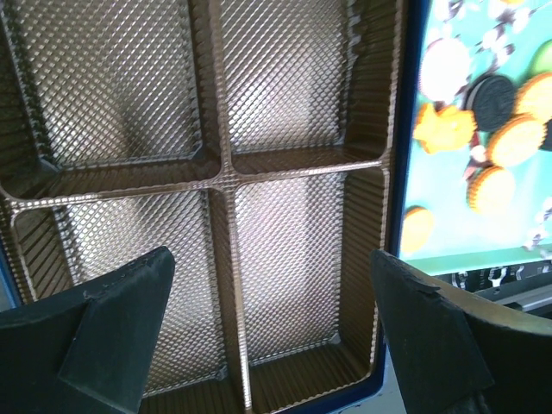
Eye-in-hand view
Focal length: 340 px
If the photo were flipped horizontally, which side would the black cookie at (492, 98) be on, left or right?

left

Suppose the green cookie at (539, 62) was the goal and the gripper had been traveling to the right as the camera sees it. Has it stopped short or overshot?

stopped short

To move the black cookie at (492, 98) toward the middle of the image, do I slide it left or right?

left

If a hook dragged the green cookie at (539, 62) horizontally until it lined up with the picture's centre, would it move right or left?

left

